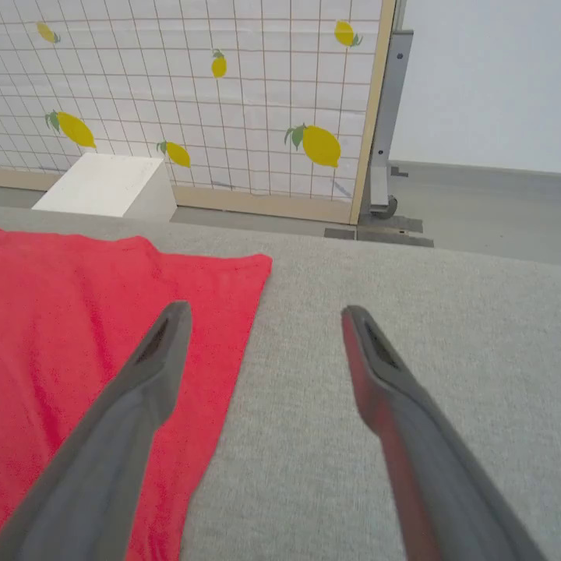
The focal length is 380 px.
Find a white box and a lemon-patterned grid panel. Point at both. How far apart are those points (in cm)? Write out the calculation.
White box: at (104, 186), depth ≈ 86.9 cm
Lemon-patterned grid panel: at (143, 94), depth ≈ 81.4 cm
Difference across the image ≈ 21.1 cm
Depth difference = 86.9 - 81.4 = 5.5 cm
Distance = √(difference across the image² + depth difference²) = √(21.1² + 5.5²) = 21.8 cm
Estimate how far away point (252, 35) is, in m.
0.678
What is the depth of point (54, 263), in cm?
38.2
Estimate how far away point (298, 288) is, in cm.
34.4
